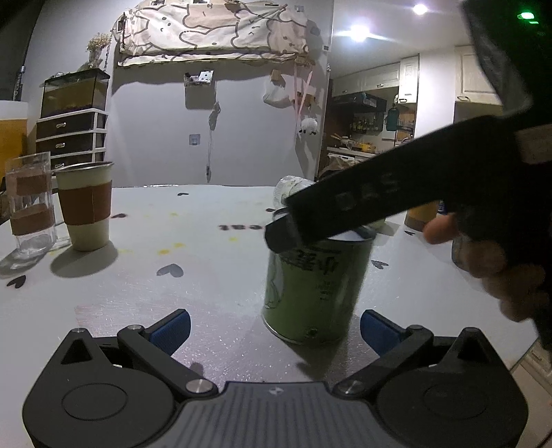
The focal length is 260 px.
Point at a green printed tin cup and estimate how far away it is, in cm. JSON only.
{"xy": [313, 283], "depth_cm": 14.7}
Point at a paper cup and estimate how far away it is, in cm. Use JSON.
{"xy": [83, 184], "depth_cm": 22.0}
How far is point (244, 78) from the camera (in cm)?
105.0
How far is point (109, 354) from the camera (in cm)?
7.9
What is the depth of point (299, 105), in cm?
116.8
